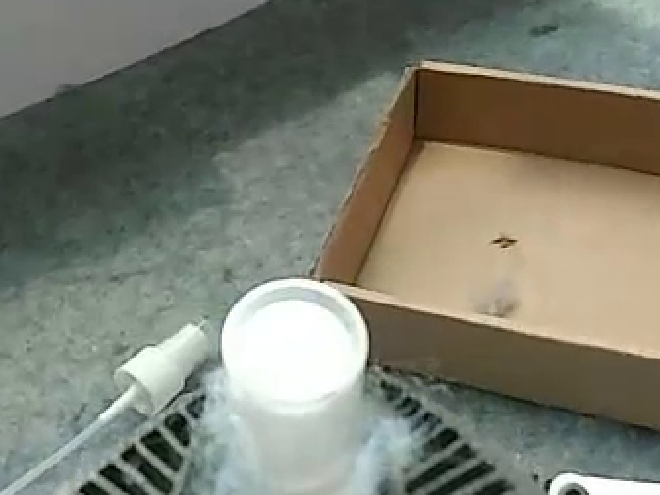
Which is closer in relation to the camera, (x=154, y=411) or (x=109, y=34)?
(x=154, y=411)

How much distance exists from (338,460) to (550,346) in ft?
0.688

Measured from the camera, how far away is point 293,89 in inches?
19.02

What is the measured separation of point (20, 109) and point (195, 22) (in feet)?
0.376

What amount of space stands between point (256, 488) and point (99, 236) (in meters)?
0.308

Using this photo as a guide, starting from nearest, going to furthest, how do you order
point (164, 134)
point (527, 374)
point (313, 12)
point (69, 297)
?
1. point (527, 374)
2. point (69, 297)
3. point (164, 134)
4. point (313, 12)

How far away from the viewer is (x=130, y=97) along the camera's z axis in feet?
1.587

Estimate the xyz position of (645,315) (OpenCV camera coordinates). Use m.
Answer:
(0.127, 0.027, 0.367)

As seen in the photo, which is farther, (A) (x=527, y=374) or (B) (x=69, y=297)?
(B) (x=69, y=297)

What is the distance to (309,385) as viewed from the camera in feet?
0.361

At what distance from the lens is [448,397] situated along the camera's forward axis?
34.2 centimetres

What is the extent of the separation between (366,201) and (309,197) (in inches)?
1.75

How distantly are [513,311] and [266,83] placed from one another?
0.654ft

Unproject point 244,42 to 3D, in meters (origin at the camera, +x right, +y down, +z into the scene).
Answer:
(-0.050, -0.119, 0.516)

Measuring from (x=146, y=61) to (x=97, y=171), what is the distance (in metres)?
0.095

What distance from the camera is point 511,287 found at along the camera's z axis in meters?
0.379

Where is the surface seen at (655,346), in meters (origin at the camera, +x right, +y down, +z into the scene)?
(0.127, 0.039, 0.356)

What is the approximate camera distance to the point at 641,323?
0.364 m

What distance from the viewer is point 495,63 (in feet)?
1.613

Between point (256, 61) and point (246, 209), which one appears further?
point (256, 61)

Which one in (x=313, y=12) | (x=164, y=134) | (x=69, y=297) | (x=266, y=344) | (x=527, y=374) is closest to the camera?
(x=266, y=344)

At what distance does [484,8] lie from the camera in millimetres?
531

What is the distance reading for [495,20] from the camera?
0.522 m
